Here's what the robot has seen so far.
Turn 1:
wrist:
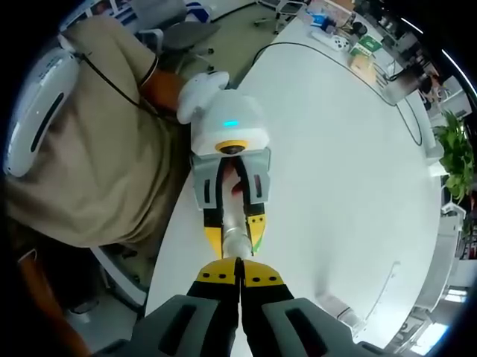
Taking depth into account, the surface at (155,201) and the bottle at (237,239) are 15.8 centimeters apart.
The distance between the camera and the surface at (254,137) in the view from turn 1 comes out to 12.8 centimeters.
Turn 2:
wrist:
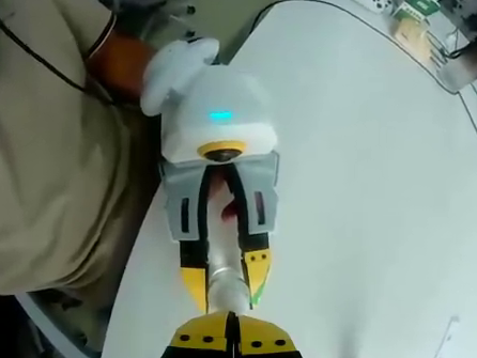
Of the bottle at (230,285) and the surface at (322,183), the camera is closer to the bottle at (230,285).
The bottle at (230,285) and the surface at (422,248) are 31.4 centimeters apart.
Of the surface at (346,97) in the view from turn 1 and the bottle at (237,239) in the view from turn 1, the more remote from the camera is the surface at (346,97) in the view from turn 1.
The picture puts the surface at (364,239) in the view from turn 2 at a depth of 24.7 centimeters.
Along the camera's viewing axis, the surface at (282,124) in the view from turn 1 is 26.7 centimeters out.
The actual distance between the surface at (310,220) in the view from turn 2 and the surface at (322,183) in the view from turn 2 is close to 4.7 centimeters.
